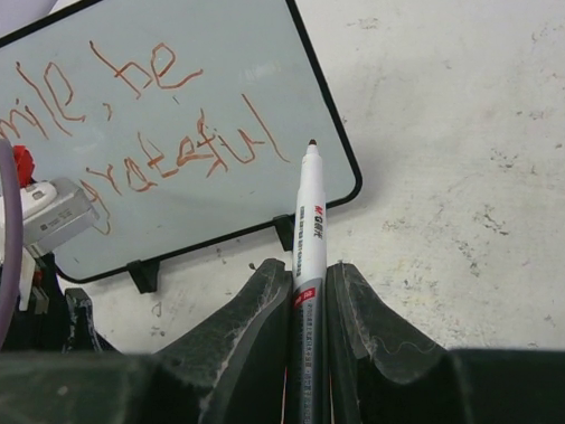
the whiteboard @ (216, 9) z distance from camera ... 32.8 centimetres
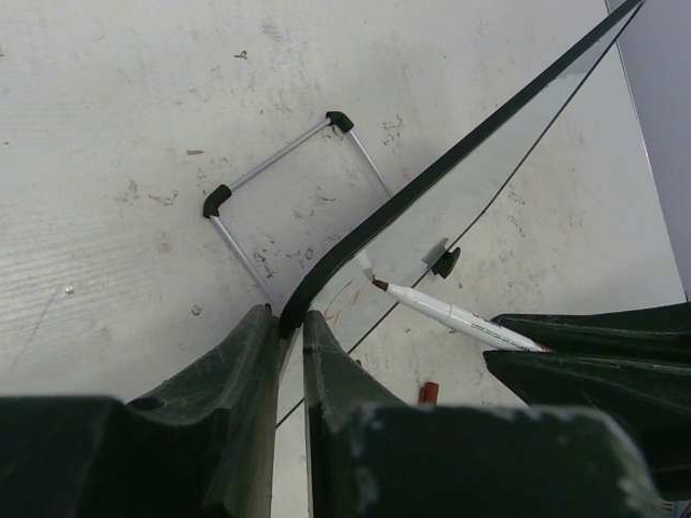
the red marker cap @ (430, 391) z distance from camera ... 40.8 centimetres
